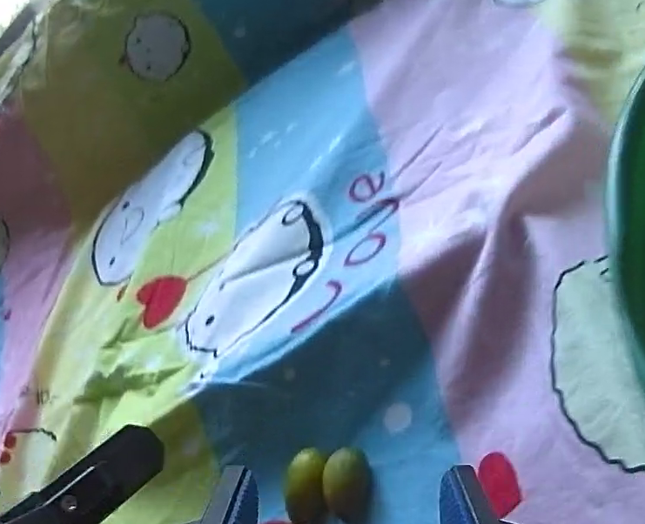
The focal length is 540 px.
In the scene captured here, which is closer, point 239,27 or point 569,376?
point 569,376

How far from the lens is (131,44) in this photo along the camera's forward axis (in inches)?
19.37

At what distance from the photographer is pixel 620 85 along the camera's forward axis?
222 mm

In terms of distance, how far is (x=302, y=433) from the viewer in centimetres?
22.3

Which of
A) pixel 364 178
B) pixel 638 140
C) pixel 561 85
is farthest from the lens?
pixel 364 178

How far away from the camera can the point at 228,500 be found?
0.100 metres

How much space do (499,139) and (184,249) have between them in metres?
0.230

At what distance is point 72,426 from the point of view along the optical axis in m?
0.328

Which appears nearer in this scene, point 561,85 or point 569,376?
point 569,376

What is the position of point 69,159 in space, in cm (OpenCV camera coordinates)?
(-28.0, -12.1, 54.5)

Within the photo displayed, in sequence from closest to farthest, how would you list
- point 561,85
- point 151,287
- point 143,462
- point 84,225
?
point 143,462
point 561,85
point 151,287
point 84,225

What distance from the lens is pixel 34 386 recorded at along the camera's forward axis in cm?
41.5

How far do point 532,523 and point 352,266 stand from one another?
5.34 inches

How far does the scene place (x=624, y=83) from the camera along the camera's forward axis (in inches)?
8.71

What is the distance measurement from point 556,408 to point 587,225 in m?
0.076

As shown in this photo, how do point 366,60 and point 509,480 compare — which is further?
point 366,60

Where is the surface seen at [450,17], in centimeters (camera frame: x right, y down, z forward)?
(8.2, -16.5, 32.6)

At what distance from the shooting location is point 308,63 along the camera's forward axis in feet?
1.389

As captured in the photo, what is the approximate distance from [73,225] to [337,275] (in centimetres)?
41.5

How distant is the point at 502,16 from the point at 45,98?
18.58 inches

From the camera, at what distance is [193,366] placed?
272 millimetres

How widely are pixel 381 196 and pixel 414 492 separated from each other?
15.0 centimetres

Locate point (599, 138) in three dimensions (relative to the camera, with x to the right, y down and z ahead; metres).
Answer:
(0.116, -0.056, 0.204)
